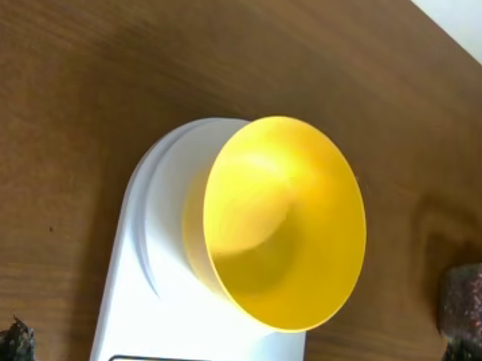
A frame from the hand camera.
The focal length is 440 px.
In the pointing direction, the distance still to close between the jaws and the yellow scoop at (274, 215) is 0.187m.
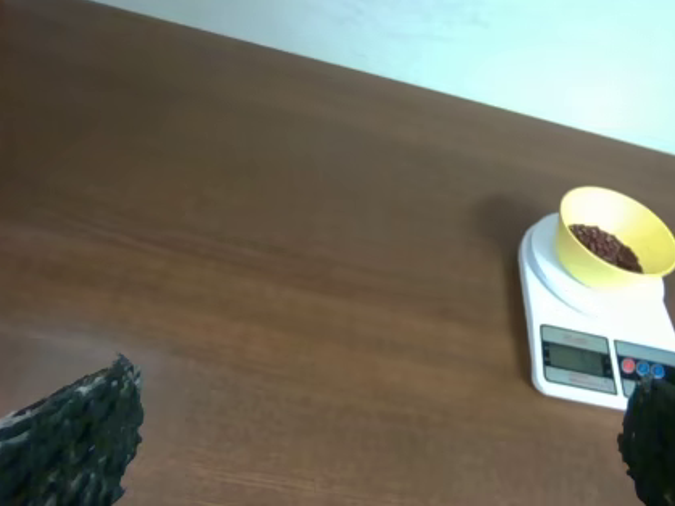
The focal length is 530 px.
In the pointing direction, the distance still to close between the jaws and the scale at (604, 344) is 0.309m.
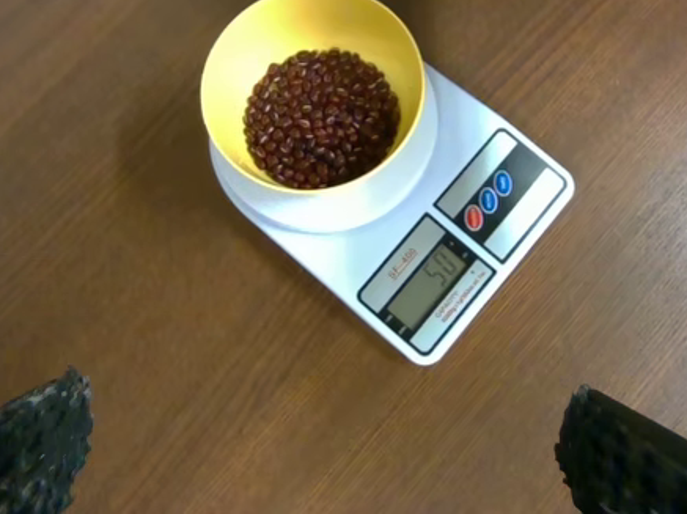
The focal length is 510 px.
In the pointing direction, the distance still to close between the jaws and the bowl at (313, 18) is 0.252m.
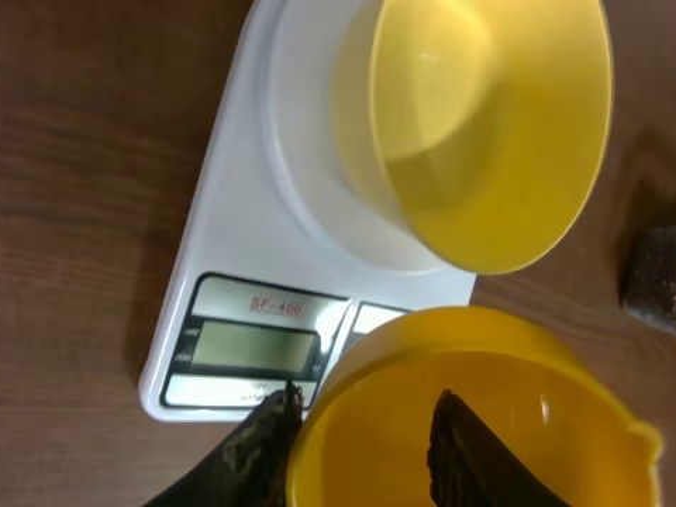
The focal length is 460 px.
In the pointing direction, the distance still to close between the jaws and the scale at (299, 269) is 0.095m.
